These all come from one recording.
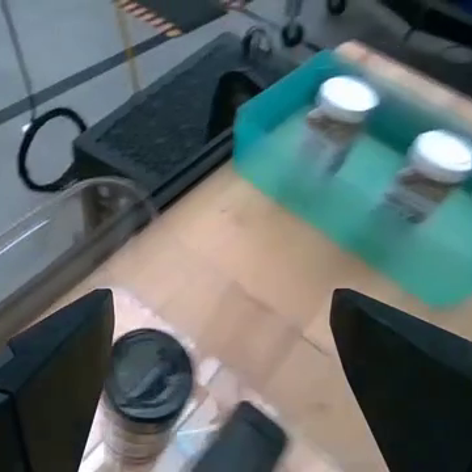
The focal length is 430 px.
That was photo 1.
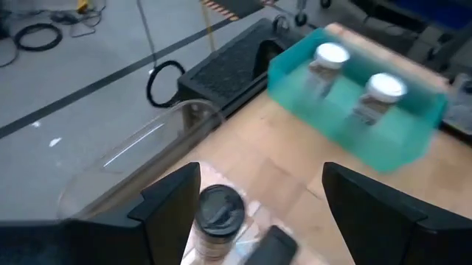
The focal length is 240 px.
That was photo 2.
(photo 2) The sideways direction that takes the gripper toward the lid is right.
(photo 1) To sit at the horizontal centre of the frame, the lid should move left.
